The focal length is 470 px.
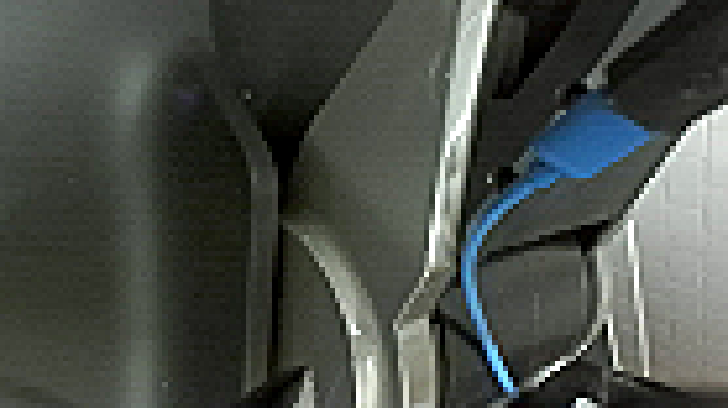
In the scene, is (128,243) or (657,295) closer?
(128,243)

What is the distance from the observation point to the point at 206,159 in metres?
0.17

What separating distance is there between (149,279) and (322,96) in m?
0.14

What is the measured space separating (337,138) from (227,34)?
0.11m

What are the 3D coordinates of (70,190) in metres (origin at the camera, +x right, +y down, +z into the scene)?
(-0.103, -0.005, 0.164)

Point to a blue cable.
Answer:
(479, 290)

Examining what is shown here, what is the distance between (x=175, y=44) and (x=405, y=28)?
0.302ft

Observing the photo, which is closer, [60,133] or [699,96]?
[699,96]

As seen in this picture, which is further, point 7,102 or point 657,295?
point 657,295

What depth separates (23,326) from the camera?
0.518 ft

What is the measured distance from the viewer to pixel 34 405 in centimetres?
16.1

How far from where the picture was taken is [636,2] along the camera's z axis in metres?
0.12

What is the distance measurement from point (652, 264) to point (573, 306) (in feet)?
4.09

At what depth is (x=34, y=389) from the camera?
0.528 feet

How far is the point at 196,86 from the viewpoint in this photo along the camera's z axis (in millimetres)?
178

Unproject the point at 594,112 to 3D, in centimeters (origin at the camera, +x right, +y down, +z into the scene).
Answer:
(4.6, -1.8, 9.3)

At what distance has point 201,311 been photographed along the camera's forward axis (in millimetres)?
178

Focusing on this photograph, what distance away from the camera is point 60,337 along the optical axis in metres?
0.17
